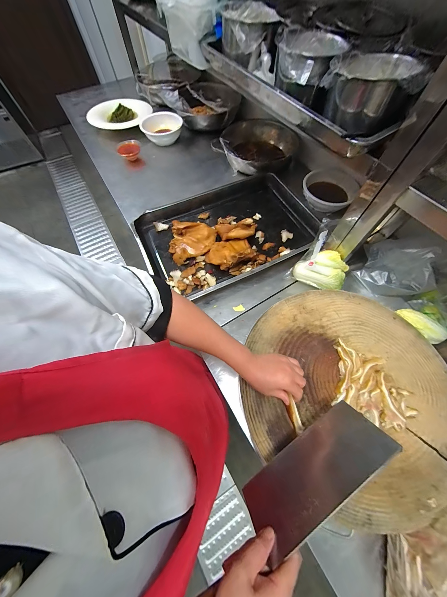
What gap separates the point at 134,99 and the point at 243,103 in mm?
695

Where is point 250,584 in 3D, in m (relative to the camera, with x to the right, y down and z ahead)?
(0.030, 0.315, 0.223)

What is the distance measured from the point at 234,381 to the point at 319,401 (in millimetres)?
201

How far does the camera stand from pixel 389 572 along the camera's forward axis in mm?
371

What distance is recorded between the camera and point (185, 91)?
43.61 inches

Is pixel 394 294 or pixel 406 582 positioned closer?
pixel 406 582

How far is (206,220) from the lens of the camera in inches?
30.94

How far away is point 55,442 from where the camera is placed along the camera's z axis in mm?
122

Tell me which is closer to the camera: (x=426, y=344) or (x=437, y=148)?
(x=437, y=148)

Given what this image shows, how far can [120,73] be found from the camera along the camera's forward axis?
1.521 meters

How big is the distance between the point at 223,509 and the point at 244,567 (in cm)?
110.8

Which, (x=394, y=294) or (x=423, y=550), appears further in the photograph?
(x=394, y=294)

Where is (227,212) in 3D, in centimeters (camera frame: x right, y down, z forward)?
(1.8, -34.9, 82.1)

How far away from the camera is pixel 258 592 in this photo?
0.715 ft

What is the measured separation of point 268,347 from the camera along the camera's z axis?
0.482 meters

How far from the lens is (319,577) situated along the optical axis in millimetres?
954

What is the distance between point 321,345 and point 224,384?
26.2 cm

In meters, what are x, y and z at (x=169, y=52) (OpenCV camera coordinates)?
(-0.327, -1.479, 1.213)

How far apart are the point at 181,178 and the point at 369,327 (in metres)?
0.872

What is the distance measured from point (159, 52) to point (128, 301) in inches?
70.62

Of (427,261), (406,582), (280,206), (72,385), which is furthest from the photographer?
(280,206)

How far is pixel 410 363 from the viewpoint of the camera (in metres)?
0.465

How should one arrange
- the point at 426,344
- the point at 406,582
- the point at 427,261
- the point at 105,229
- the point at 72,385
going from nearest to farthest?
the point at 72,385
the point at 406,582
the point at 426,344
the point at 427,261
the point at 105,229
